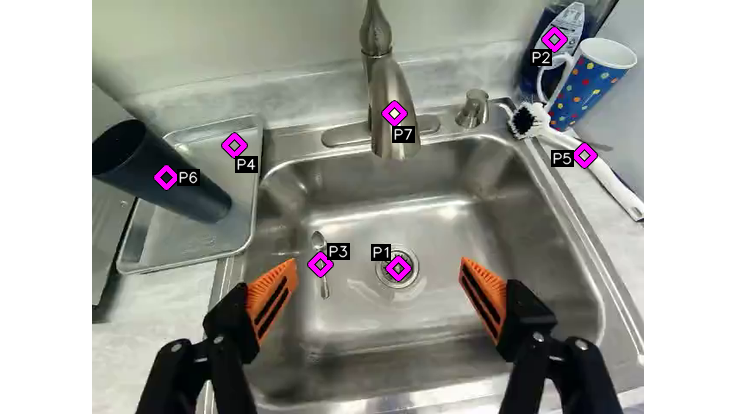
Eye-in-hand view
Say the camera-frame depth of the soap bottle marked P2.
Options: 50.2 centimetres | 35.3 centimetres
35.3 centimetres
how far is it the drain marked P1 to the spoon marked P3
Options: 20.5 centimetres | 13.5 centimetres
20.5 centimetres
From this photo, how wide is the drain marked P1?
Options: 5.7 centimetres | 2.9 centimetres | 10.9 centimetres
10.9 centimetres
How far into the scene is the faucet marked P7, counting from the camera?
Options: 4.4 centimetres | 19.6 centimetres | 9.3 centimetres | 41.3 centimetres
19.6 centimetres
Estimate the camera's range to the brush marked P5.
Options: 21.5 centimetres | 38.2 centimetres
38.2 centimetres
